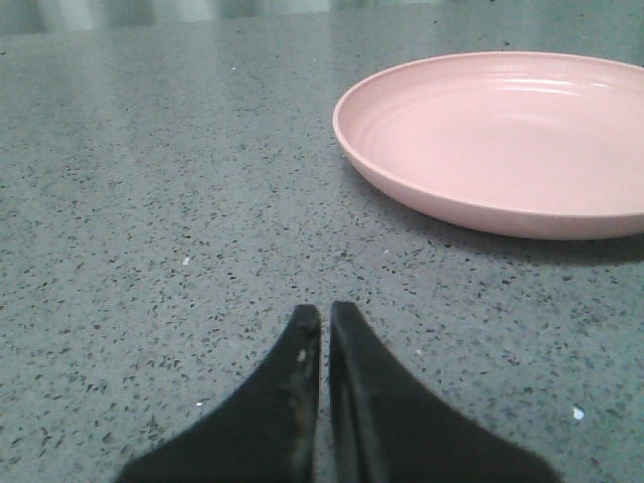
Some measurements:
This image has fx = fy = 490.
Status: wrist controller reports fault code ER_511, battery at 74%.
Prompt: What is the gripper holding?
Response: Nothing

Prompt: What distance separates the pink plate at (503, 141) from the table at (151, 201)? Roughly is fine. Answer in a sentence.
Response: A string stretched from the pink plate at (503, 141) to the table at (151, 201) would measure 8 inches.

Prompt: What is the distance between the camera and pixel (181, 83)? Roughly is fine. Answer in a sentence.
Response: Relative to the camera, pixel (181, 83) sits at a depth of 16 inches.

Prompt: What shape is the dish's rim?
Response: Rounded, like an oval

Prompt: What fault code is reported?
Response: The reported fault code is ER_511.

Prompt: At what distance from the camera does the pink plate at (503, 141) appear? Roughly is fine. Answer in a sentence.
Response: Along the camera's viewing axis, the pink plate at (503, 141) is 11 inches out.

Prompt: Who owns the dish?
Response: Can't tell from the photo

